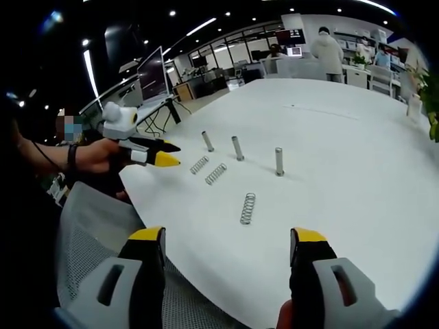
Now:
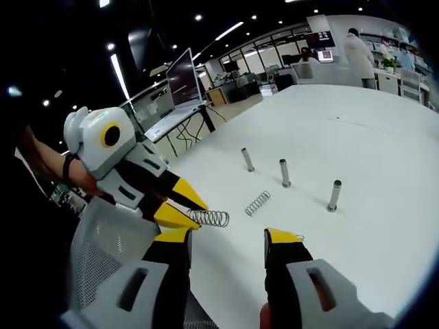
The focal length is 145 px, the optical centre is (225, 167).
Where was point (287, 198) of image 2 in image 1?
[241, 169]
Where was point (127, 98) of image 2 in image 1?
[96, 96]
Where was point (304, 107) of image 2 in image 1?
[264, 98]
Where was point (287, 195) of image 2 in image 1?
[241, 166]
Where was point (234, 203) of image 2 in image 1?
[196, 177]
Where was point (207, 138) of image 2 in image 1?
[173, 129]
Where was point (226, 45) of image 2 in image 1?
[197, 41]
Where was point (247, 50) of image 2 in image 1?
[218, 45]
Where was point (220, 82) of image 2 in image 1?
[188, 77]
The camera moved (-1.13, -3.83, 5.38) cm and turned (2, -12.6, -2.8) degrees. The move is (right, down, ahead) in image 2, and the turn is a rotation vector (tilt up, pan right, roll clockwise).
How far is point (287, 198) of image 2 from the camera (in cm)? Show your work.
Match in image 1: (241, 169)
Lens distortion: too large to triangulate
Estimated depth ~ 23.5 cm
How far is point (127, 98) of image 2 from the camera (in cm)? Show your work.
Match in image 1: (96, 96)
Lens distortion: too large to triangulate
Estimated depth ~ 432.9 cm
